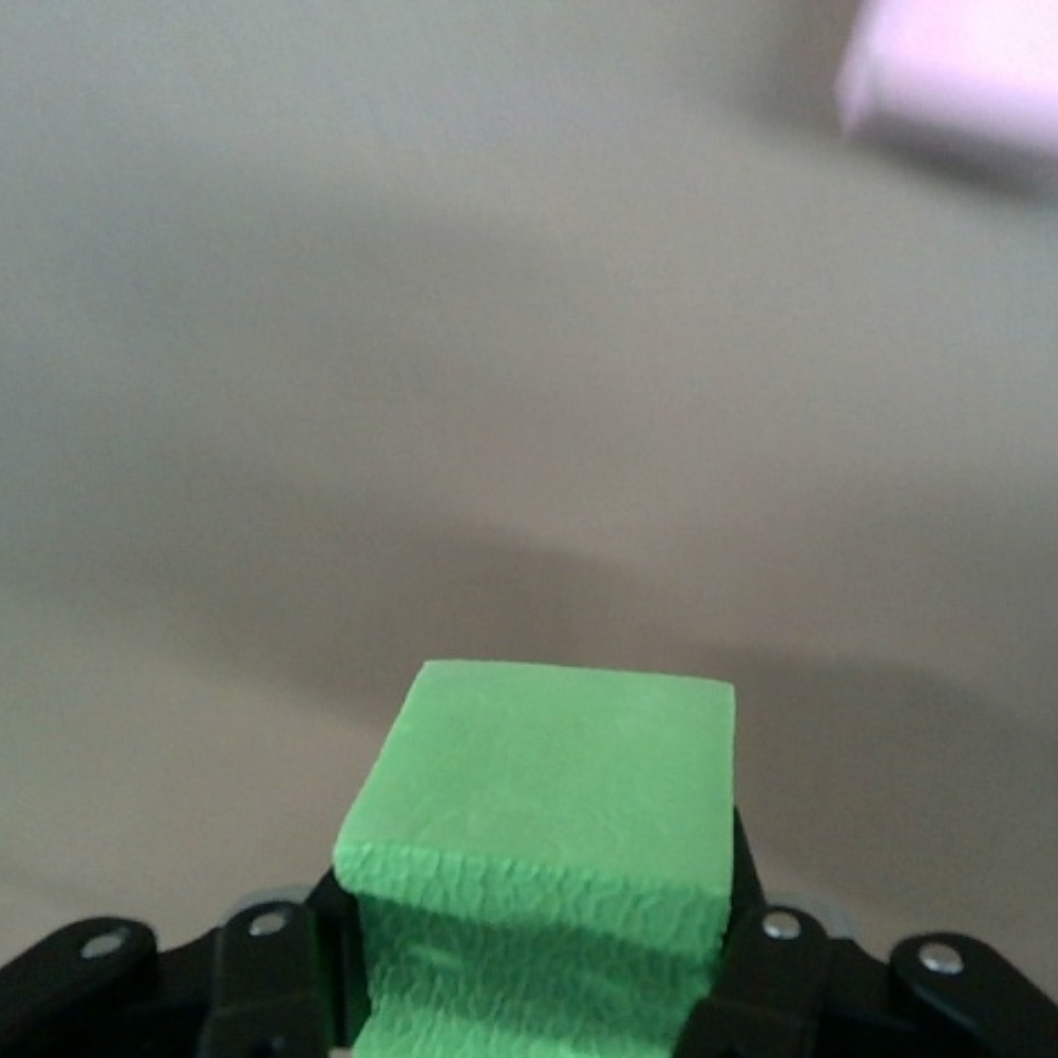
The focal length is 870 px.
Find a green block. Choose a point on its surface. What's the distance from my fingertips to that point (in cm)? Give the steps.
Where the fingertips would meet: pixel (556, 874), depth ≈ 16.4 cm
Green block: pixel (537, 839), depth ≈ 12.3 cm
Ahead = object depth - fingertip depth = 12.3 - 16.4 = -4.1 cm
Right of the fingertips ≈ 0.0 cm
Down from the fingertips ≈ -2.1 cm
Straight-line distance = sqrt(ahead^2 + right^2 + down^2) = sqrt((-4.1)^2 + 0.0^2 + (-2.1)^2) = 4.6 cm
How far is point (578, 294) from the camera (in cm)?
22.7
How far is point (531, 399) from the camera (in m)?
0.239
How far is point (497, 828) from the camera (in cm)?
12.5
